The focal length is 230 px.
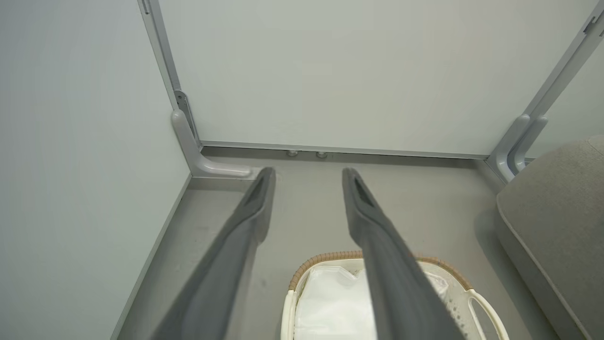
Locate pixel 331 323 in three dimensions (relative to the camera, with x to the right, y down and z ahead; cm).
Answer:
(4.8, 27.7, 38.7)

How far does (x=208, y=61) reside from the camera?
537 mm

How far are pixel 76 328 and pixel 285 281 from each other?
33.9 centimetres

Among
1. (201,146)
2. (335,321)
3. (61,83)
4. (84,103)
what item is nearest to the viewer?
(61,83)

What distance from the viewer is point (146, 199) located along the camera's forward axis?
415 mm

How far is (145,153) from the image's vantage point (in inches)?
15.83

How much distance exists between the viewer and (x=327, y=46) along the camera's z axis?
0.52 m

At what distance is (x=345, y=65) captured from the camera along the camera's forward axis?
0.55 metres

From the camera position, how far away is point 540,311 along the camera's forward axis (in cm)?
46.6

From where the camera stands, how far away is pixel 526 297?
48.9cm

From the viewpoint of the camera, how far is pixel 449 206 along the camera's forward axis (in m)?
0.68

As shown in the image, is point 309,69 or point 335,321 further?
point 309,69

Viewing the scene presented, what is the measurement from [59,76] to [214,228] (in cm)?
42.4

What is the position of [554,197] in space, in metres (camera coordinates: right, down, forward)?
(0.472, 0.067, 0.410)

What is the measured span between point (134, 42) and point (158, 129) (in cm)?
15.4

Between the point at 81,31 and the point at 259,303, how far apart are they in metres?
0.51

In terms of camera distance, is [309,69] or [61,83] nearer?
[61,83]

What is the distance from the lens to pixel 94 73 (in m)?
0.28

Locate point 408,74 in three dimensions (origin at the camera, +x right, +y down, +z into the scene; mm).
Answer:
(262, -215, 567)

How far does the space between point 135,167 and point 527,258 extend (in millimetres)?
775

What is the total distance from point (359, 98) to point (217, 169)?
0.41m

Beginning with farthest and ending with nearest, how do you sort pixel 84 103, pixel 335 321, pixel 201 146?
pixel 201 146 → pixel 335 321 → pixel 84 103

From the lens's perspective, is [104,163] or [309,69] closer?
[104,163]
